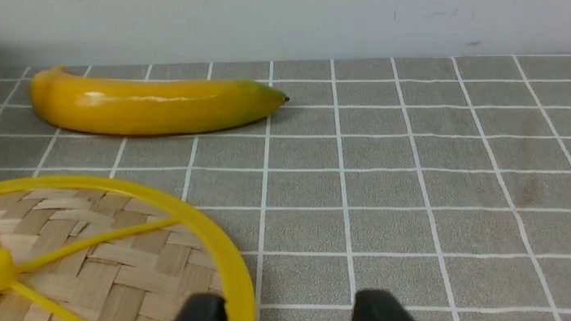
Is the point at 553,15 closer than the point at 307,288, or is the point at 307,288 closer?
the point at 307,288

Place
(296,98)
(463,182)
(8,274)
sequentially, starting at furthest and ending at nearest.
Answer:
(296,98), (463,182), (8,274)

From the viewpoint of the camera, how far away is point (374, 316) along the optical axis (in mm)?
104

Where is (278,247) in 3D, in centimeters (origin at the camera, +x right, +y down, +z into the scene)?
(-0.4, 4.7, 40.2)

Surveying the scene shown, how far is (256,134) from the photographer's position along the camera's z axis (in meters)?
0.501

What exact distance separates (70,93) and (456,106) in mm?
268

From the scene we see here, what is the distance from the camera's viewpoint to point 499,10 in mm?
579

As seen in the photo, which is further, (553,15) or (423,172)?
(553,15)

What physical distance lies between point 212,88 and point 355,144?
102 millimetres

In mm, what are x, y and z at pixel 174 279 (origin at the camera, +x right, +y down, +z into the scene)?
(-52, 56, 347)

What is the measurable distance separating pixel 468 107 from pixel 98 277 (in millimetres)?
298

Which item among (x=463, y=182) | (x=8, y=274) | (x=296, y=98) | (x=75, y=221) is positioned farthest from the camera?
(x=296, y=98)

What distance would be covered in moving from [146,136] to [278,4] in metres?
0.152

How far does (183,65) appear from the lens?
59.0 centimetres

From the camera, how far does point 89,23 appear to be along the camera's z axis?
56.9 cm

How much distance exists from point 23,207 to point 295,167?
0.544 ft

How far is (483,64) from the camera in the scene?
0.581 meters

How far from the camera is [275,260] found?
392 mm

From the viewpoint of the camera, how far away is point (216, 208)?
43.2cm

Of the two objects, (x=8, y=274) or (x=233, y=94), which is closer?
(x=8, y=274)

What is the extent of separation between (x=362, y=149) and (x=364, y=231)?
85mm

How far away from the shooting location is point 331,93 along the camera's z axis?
21.62 inches

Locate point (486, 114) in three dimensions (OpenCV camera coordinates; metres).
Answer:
(0.139, -0.032, 0.514)
